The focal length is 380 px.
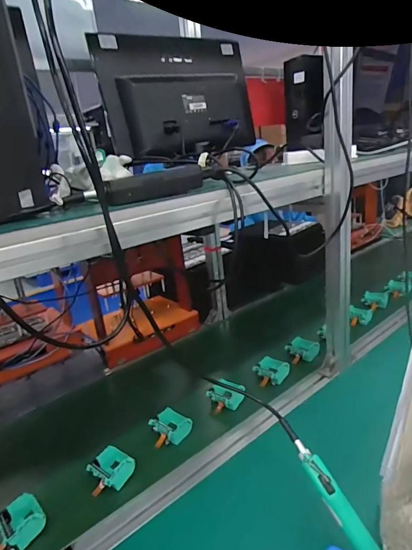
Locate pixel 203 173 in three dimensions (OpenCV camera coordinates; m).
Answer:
(-0.005, -0.167, 0.619)

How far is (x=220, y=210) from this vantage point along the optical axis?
0.680m

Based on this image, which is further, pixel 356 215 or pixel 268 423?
pixel 356 215

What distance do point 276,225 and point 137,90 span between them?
0.922m

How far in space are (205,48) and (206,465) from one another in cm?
97.4

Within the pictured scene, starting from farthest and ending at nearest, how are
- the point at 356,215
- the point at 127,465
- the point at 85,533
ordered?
the point at 356,215 → the point at 127,465 → the point at 85,533

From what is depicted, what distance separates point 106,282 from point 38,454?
17.98 inches

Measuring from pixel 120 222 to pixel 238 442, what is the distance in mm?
500

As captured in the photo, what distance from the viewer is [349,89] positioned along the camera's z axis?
73.8 centimetres

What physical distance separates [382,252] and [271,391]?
1400 millimetres

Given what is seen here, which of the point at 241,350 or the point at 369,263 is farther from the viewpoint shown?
the point at 369,263

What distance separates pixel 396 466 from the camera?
0.510m

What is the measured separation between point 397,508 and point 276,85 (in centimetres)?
122.9

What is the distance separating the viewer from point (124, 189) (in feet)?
1.841

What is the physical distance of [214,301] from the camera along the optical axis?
1.289 metres

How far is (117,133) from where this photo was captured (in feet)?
2.817

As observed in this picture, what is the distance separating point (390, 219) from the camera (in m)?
2.196

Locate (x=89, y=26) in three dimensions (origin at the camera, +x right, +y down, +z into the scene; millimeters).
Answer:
(-265, -565, 856)

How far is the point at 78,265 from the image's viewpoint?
0.930 metres

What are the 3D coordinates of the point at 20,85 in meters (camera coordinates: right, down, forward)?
(-0.237, -0.243, 0.482)

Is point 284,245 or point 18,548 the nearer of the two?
point 18,548

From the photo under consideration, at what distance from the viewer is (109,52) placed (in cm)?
80.4

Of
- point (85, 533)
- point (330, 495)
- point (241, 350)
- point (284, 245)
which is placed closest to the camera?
point (330, 495)
